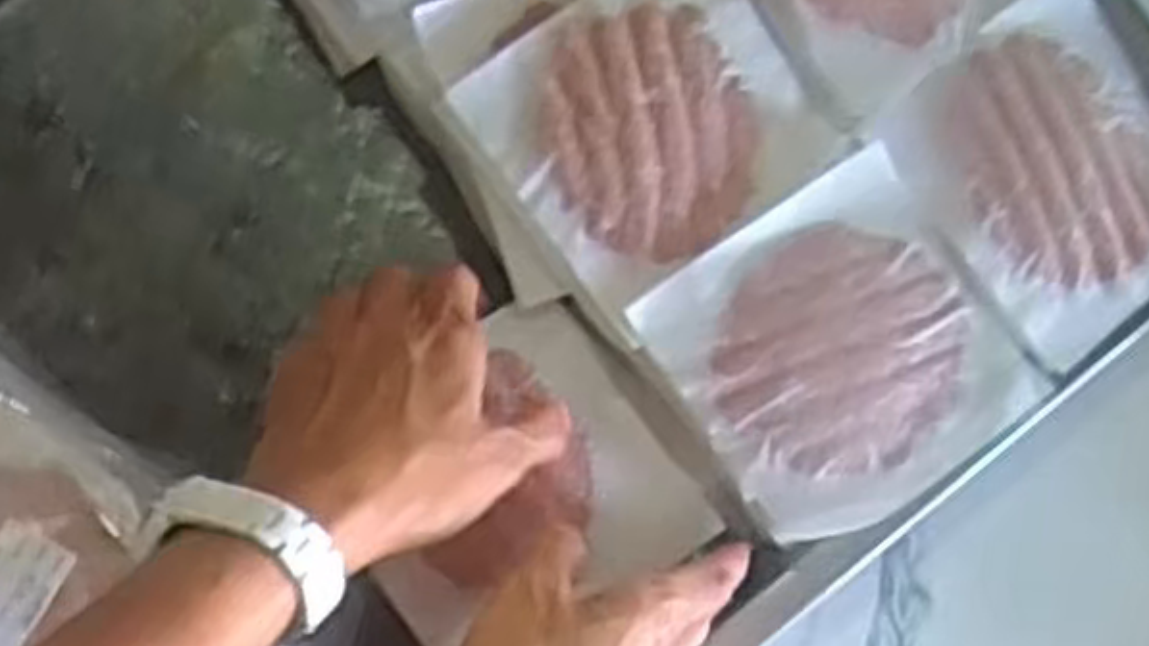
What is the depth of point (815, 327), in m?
0.504
